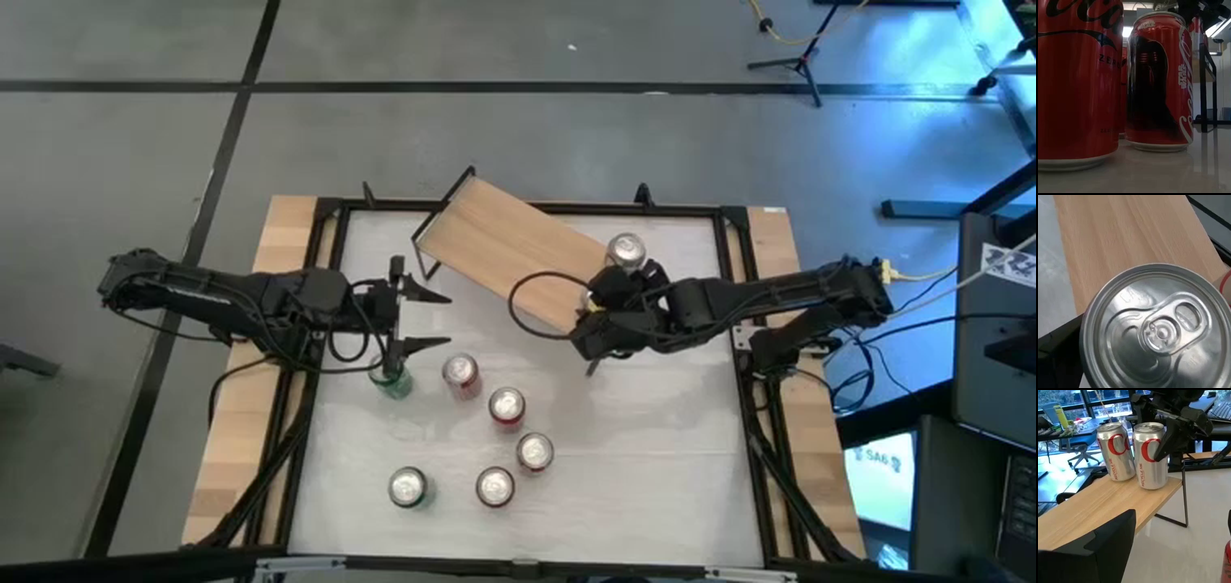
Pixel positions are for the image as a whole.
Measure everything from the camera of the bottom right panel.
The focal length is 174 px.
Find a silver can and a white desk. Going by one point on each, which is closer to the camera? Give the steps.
Silver can: pixel (1150, 455), depth ~ 30.9 cm
White desk: pixel (1229, 492), depth ~ 56.8 cm
Comparison: 30.9 < 56.8
Closer: silver can
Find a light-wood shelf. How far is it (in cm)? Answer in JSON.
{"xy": [1084, 513], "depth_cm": 32.7}
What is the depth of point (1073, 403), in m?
3.150
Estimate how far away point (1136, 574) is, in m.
0.374
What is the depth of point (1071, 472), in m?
2.854
